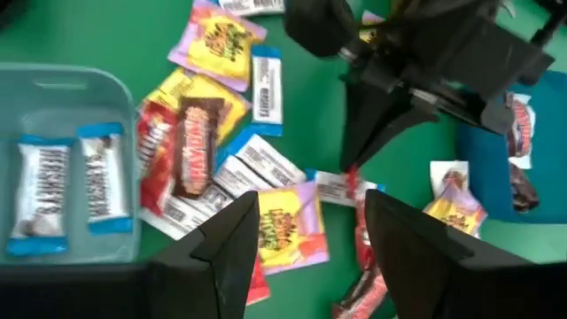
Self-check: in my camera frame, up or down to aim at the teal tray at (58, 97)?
up
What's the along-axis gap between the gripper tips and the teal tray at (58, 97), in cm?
around 13.4 centimeters
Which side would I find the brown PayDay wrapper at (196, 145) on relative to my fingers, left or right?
left
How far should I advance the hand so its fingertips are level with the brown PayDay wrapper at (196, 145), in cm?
around 13.7 centimeters
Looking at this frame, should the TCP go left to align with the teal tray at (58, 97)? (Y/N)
Y
